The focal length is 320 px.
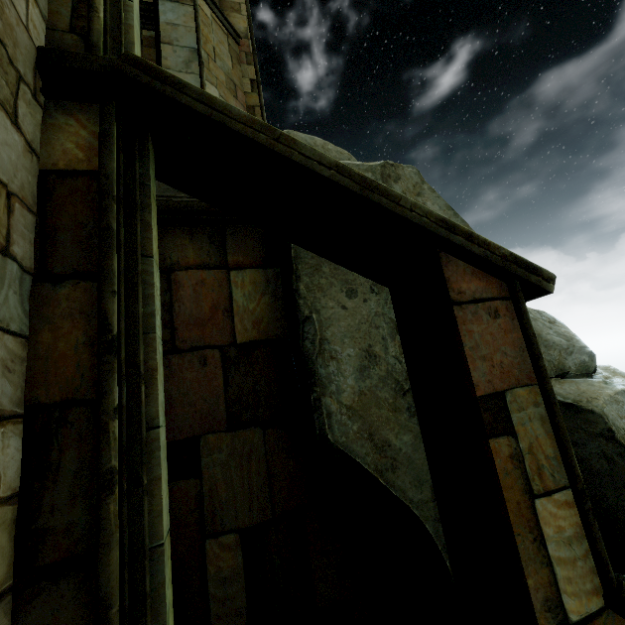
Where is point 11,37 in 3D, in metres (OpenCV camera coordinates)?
(-1.60, -1.46, 1.67)

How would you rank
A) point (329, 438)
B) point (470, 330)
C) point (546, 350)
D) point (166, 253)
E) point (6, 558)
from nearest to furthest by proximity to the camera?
1. point (6, 558)
2. point (470, 330)
3. point (329, 438)
4. point (166, 253)
5. point (546, 350)

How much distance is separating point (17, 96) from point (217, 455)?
3872mm

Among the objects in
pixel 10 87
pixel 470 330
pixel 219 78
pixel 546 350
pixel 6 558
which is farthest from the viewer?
pixel 219 78

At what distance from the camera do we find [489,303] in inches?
95.7

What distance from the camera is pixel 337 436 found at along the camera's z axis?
4027 millimetres

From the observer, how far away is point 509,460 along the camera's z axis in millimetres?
2110

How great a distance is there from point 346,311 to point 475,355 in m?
2.28

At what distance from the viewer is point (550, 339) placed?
4988mm

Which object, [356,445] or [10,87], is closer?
[10,87]

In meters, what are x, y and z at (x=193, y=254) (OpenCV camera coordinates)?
(-1.77, -0.87, 4.72)

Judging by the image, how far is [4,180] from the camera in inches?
59.9

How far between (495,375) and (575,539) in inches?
44.6

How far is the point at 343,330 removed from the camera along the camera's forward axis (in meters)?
4.34

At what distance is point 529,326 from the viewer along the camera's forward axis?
7.91 feet

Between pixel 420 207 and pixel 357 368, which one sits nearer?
pixel 420 207

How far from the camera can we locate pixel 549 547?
2025 millimetres

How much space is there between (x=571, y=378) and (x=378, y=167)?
14.5ft

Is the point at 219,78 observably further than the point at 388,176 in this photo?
Yes

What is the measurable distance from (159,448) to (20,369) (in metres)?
0.78

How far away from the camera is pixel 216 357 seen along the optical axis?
4.42m

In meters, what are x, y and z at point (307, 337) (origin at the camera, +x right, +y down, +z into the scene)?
(-0.08, 0.34, 4.33)

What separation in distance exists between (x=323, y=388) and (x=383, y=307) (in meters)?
1.40
